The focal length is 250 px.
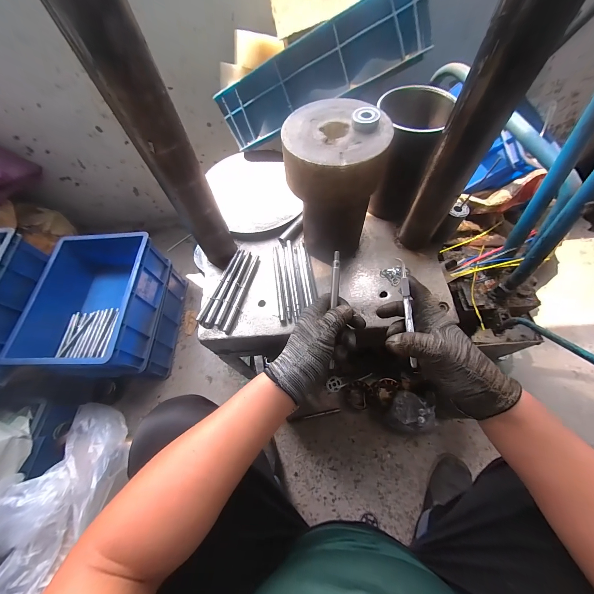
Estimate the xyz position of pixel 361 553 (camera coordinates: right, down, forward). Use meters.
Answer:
(0.083, 0.332, 0.326)

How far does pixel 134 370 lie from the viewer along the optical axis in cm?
72.7

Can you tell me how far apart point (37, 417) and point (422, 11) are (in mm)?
1280

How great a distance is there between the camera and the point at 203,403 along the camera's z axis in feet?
1.282

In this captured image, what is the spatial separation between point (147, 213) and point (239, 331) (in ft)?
3.090

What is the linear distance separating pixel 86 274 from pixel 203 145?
0.592 meters

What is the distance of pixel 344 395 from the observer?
77.7cm

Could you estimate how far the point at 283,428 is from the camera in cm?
76.4

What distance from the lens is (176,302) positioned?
3.122 ft

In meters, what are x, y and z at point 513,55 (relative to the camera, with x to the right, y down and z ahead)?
(0.214, -0.239, 0.250)

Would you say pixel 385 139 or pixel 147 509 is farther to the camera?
pixel 385 139

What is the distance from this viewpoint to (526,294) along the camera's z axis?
0.535 m

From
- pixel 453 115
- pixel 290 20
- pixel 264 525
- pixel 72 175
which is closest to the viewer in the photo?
pixel 453 115

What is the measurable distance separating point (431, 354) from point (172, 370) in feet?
2.768

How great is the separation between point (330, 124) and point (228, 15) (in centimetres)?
56.7

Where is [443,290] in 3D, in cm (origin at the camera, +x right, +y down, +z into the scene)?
(26.3, -1.1, 45.6)

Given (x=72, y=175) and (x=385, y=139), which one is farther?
(x=72, y=175)

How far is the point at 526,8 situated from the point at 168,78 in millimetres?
846

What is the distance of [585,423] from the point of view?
2.425 ft

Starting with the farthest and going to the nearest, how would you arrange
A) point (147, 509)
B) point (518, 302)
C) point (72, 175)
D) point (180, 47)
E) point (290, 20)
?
point (72, 175) > point (180, 47) > point (518, 302) > point (290, 20) > point (147, 509)

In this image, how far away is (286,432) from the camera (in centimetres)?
75.9

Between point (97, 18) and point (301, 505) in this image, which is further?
point (301, 505)

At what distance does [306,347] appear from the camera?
0.306 metres
